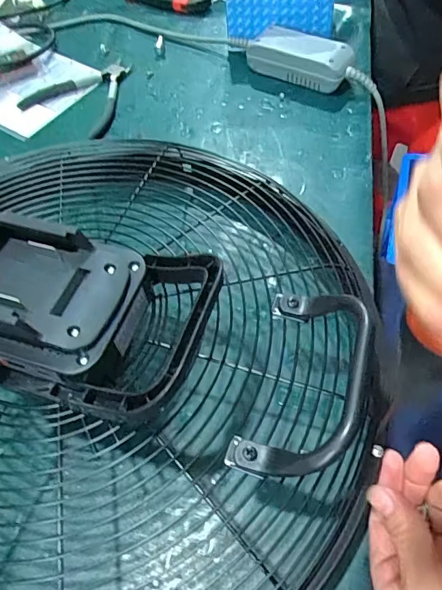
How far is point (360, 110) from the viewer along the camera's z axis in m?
0.520

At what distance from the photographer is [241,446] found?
0.814 feet

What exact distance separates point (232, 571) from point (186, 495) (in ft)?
0.180

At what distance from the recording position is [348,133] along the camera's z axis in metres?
0.499

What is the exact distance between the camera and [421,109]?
0.947 metres

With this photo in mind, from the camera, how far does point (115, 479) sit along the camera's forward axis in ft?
1.046

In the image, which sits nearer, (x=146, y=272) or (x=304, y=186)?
(x=146, y=272)

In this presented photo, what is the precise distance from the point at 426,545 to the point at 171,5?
71.1 cm

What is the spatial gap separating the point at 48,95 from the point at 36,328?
0.428 m

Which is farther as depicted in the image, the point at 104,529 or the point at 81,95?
the point at 81,95

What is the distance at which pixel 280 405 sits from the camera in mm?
340

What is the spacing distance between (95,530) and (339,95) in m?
0.506

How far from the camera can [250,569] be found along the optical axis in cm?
28.5

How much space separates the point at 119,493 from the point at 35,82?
20.55 inches

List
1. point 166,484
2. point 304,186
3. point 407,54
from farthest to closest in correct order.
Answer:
point 407,54
point 304,186
point 166,484

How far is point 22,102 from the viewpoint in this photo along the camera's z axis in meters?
0.564

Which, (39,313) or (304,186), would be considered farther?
(304,186)

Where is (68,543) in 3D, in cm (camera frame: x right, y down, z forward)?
(-9.9, 16.0, 29.5)

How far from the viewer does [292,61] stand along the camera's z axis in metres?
0.535

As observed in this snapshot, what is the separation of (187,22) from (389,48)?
15.96 inches

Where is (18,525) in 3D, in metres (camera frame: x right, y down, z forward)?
(-0.132, 0.150, 0.297)

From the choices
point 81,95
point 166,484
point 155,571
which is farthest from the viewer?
point 81,95

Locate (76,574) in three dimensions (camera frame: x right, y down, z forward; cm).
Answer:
(-9.0, 17.4, 28.4)
